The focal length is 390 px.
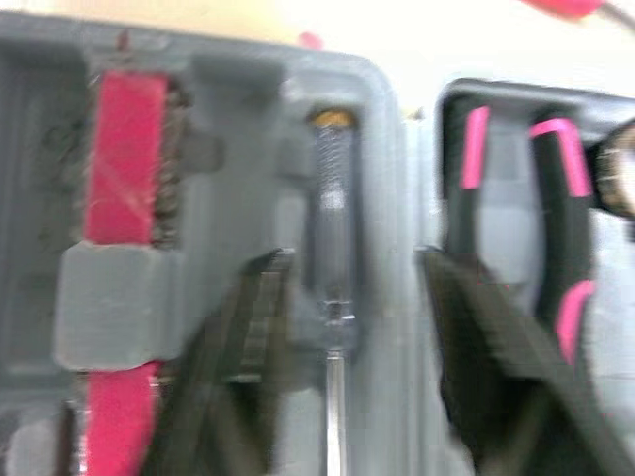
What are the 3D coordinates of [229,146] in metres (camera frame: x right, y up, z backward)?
(-0.026, 0.027, -0.116)

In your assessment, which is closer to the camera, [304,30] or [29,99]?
[29,99]

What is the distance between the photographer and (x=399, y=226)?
112 millimetres

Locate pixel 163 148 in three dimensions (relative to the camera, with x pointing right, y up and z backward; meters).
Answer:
(-0.042, 0.024, -0.105)

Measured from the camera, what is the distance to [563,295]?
0.123 meters

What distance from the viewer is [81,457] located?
0.096 metres

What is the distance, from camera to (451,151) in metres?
0.120

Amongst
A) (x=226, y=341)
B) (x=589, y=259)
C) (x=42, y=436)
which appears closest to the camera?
(x=226, y=341)

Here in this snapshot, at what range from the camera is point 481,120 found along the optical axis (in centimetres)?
12.0

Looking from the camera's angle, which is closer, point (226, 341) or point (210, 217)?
point (226, 341)

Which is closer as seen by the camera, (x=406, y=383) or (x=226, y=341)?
(x=226, y=341)

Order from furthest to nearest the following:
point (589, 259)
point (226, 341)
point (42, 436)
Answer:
point (589, 259) → point (42, 436) → point (226, 341)

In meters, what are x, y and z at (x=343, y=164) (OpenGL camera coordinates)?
(0.007, 0.022, -0.116)

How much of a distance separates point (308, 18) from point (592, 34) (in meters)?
0.121

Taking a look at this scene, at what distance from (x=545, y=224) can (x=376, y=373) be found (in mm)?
77

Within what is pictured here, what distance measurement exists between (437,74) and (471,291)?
0.102 meters

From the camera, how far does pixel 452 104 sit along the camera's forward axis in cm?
12.1

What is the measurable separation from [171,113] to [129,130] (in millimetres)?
12

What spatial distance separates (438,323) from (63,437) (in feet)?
0.314

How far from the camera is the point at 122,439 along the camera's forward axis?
0.096 m

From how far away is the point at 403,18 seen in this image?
141 mm

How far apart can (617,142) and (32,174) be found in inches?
7.21

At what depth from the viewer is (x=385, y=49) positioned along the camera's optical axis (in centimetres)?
13.9
